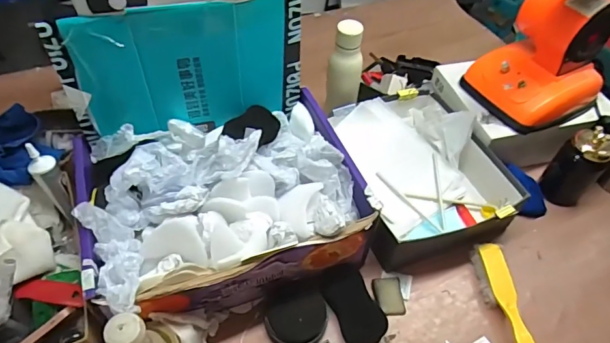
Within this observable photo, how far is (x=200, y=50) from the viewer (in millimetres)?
649

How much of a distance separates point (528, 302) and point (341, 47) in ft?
1.731

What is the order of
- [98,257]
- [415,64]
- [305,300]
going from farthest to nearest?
[415,64]
[305,300]
[98,257]

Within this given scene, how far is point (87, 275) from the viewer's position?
1.797 ft

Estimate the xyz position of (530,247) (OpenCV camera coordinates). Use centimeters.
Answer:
(39.1, 13.2, 76.3)

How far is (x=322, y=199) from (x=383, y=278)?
0.617 feet

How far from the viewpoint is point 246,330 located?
2.161 ft

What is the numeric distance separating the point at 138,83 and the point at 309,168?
288 millimetres

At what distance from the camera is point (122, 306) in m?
0.506

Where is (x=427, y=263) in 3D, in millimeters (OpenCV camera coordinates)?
(217, 163, 783)

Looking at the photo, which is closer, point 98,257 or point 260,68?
point 98,257

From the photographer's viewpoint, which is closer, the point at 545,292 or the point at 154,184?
the point at 154,184

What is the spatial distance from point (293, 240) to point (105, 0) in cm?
39.9

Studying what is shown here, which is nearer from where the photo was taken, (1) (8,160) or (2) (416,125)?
(1) (8,160)

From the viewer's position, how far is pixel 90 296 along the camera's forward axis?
1.748 ft

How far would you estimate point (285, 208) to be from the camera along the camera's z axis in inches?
25.14

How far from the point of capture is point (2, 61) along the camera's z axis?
7.225 feet

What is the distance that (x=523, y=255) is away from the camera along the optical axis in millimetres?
747

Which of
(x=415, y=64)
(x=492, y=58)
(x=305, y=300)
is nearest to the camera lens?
(x=305, y=300)

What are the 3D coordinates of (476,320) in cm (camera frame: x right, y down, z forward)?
(26.7, 23.2, 68.7)

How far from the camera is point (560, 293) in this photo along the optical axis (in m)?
0.709

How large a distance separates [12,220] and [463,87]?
79.6cm

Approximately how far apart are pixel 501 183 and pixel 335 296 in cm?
35.4
